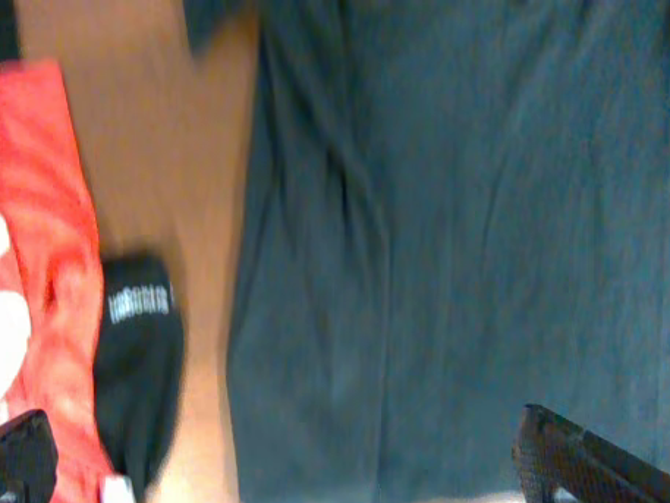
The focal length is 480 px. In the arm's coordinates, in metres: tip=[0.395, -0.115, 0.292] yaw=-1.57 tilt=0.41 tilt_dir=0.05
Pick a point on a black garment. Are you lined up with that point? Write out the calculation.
Black garment: pixel (471, 279)
Going straight down, the gripper lands at: (294, 289)
Error right in the picture ≈ 0.147 m
Error up in the picture ≈ 0.012 m
Picture right, in the arm's axes = (cos(yaw), sin(yaw)) = (cos(-1.57), sin(-1.57)) = (0.001, -1.000)
Picture up, in the arm's axes = (-sin(yaw), cos(yaw)) = (1.000, 0.001)
Move = error right * picture right + error up * picture up = 0.147 * (0.001, -1.000) + 0.012 * (1.000, 0.001) = (0.012, -0.147) m
New position = tip + move = (0.395, -0.115) + (0.012, -0.147) = (0.407, -0.262) m
Length of the move = sqrt(0.012^2 + (-0.147)^2) = 0.147 m
Lined up (within 0.02 m)? 0.147 >= 0.02, so no
